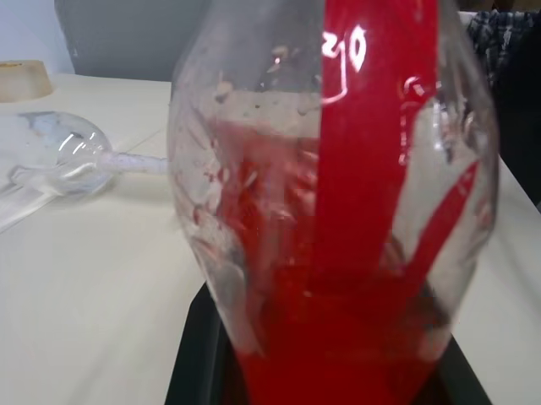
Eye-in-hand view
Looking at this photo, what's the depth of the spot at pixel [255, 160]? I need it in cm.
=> The spot at pixel [255, 160] sits about 13.7cm away.
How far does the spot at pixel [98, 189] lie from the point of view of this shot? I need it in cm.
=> 30.1cm from the camera.
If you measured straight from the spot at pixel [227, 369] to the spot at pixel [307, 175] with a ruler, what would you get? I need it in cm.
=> It's about 7.6cm.
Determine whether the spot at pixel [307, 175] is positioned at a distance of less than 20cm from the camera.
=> yes
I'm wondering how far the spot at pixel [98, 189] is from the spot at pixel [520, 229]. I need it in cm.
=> Approximately 36.4cm.
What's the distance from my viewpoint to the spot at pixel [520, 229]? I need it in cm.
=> That's 26.8cm.
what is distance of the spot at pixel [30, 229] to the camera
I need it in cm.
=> Its depth is about 26.7cm.
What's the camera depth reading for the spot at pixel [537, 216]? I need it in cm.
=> It's about 28.3cm away.
